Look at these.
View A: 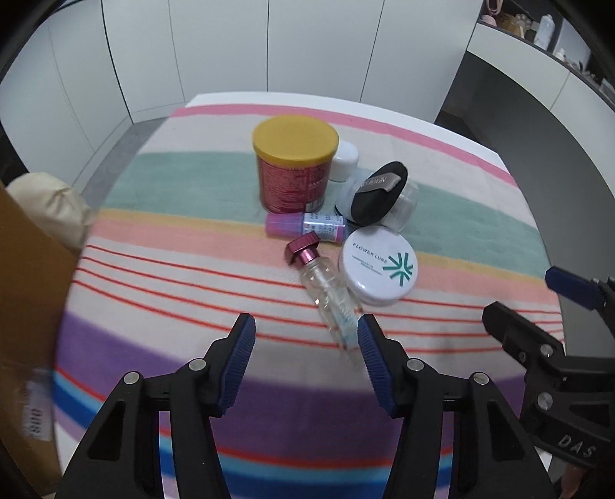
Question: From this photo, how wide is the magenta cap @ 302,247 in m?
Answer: 0.016 m.

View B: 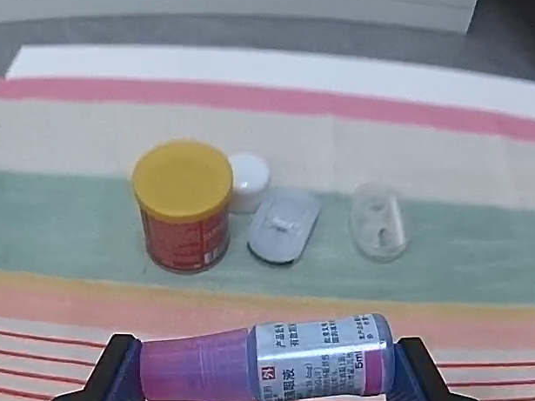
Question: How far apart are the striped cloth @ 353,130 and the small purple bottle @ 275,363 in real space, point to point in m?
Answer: 0.329 m.

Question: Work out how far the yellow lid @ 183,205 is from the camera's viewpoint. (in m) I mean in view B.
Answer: 0.284 m.

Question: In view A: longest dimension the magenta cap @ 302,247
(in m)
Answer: 0.025 m.

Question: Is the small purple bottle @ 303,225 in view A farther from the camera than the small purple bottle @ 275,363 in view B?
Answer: Yes.

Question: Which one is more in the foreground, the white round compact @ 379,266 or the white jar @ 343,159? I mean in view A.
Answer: The white round compact.

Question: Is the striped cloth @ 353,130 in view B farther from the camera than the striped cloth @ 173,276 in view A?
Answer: Yes.

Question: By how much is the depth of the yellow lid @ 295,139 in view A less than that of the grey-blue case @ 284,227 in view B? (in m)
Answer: 0.206 m.

